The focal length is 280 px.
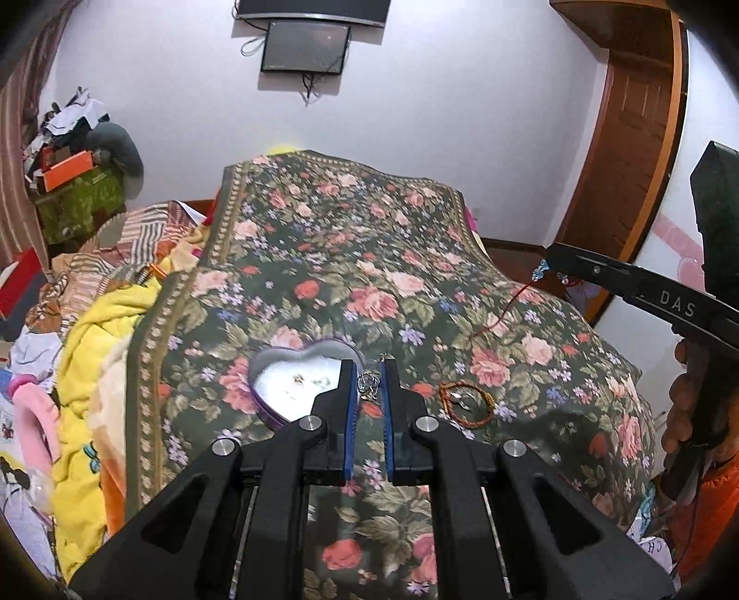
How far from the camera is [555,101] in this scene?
4.182 feet

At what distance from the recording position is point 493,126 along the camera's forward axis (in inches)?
54.52

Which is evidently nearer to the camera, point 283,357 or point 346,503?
point 346,503

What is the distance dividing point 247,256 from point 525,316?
46.3cm

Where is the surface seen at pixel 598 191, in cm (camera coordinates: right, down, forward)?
(158.1, -73.4, 139.9)

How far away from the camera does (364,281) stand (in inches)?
13.80

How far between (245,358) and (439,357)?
20.2 cm

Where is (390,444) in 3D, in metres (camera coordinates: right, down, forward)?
(0.006, 0.044, 0.077)

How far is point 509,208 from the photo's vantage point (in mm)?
1814

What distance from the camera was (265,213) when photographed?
0.57 meters

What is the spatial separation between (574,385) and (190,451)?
379 millimetres

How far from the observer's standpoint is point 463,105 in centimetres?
128.4

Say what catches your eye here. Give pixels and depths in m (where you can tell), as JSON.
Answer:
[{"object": "bed", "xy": [351, 258], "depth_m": 0.391}, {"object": "thin red cord", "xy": [500, 318]}, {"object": "heart-shaped tin", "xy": [295, 383], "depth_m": 0.223}, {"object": "small silver trinket", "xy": [368, 384]}, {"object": "braided orange bracelet", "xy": [466, 403]}]

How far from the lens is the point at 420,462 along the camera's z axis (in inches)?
2.69

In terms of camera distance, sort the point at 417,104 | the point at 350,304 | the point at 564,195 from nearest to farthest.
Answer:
the point at 350,304
the point at 417,104
the point at 564,195

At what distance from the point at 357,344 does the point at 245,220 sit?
0.40m

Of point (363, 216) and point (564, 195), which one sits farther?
point (564, 195)

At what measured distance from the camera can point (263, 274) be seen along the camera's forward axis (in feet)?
1.11
